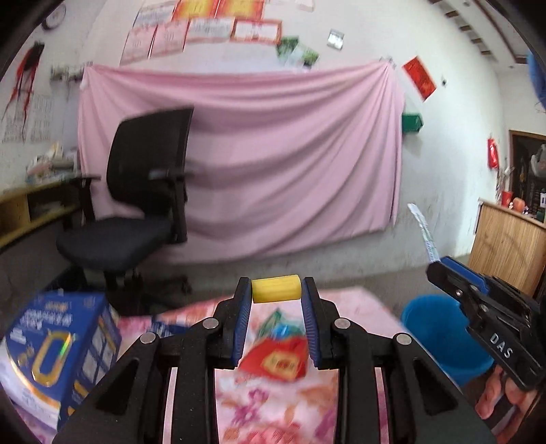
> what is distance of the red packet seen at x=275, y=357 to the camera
19.2 centimetres
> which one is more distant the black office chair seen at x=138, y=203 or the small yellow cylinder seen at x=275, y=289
The black office chair
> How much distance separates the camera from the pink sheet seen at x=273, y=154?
93.6 centimetres
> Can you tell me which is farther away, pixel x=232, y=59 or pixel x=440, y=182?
Pixel x=440, y=182
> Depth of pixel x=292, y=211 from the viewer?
104.3 centimetres
